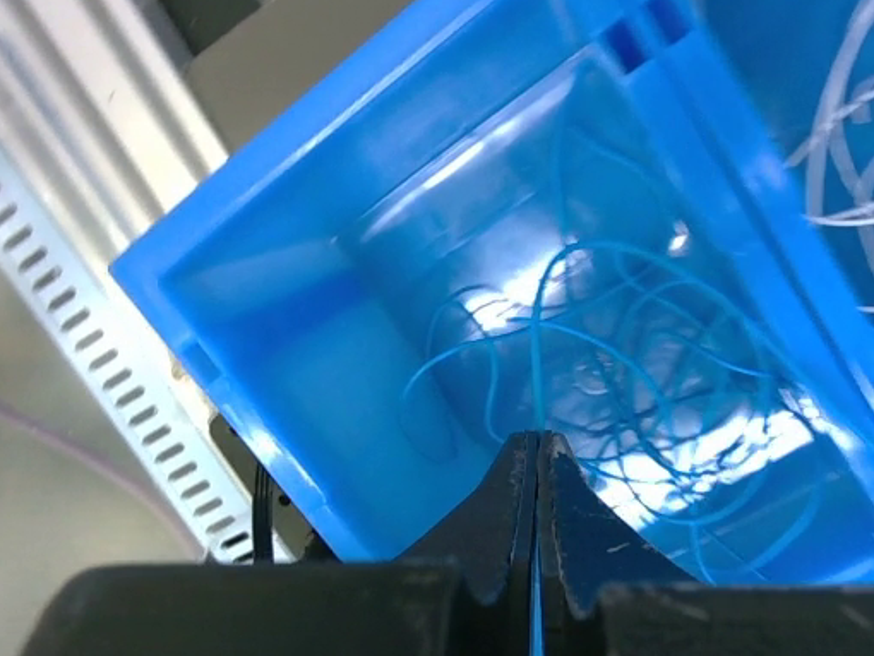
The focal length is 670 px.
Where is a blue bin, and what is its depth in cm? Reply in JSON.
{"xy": [526, 220], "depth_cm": 27.4}
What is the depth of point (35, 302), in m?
0.314
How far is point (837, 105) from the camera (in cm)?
24.2
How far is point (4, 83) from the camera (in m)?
0.285
